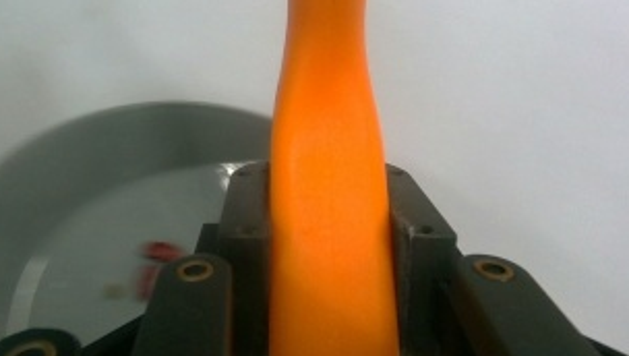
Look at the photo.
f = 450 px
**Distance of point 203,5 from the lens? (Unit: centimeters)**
25.5 cm

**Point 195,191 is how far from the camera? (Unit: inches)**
8.2 in

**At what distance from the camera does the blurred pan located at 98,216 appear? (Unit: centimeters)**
20.3 cm

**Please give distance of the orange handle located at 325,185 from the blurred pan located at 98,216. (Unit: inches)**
6.2 in

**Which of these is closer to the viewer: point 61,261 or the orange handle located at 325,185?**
the orange handle located at 325,185

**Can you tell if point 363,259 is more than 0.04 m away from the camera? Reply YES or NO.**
YES

